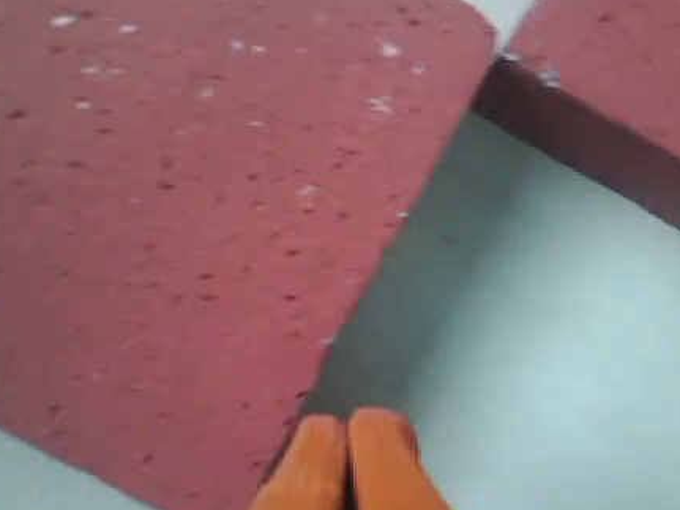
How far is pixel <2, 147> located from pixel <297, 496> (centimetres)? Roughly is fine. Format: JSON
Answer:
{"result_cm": 11}
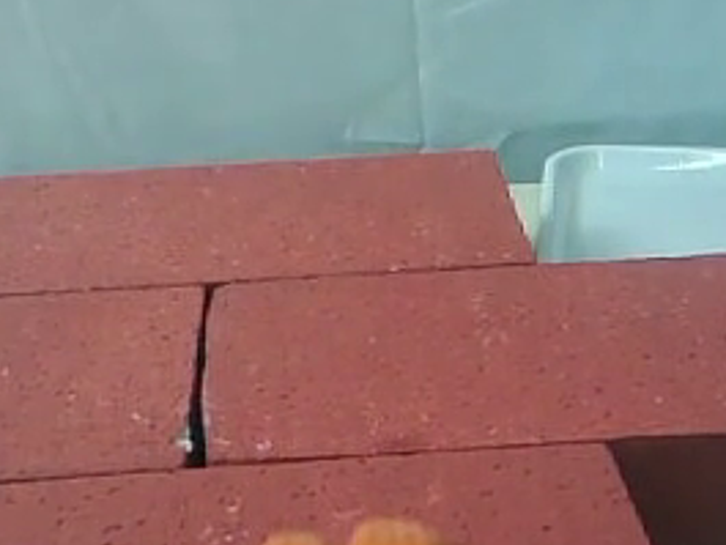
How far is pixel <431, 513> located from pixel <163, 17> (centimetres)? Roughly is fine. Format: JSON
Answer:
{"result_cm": 39}
